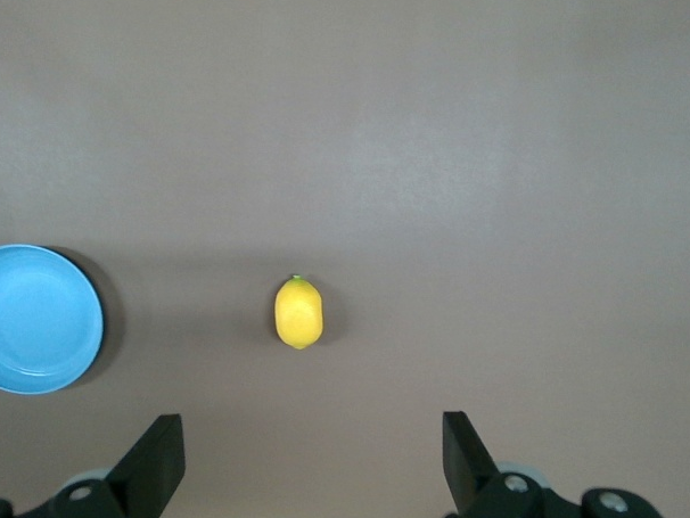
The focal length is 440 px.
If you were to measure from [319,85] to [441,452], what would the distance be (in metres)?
0.522

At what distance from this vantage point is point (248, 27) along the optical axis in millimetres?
552

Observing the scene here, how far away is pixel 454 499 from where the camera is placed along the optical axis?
5.40 inches

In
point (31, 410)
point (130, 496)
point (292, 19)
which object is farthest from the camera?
point (31, 410)

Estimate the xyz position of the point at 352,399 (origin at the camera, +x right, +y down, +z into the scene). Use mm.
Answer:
(10, 192, 604)

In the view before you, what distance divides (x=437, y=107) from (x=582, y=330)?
359mm

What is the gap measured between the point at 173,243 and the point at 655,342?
0.667 meters

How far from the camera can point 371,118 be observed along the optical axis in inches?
22.27

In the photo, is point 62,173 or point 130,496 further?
point 62,173

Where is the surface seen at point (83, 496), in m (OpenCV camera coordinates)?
(-0.060, 0.055, 0.101)

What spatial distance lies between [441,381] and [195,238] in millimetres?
383

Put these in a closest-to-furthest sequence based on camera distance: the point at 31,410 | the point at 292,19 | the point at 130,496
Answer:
the point at 130,496
the point at 292,19
the point at 31,410

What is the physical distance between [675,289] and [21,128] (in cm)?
89.2

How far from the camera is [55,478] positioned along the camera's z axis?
0.609 metres

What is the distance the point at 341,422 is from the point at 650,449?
0.439 meters

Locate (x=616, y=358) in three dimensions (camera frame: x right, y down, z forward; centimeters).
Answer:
(37.4, 13.7, 60.3)

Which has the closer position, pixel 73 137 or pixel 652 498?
pixel 73 137

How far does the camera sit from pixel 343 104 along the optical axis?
1.848 feet

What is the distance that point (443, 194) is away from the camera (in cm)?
57.7

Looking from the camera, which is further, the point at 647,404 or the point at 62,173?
the point at 647,404

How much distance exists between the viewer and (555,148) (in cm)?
57.3

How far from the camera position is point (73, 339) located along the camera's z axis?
0.579 m

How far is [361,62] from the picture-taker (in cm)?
55.8
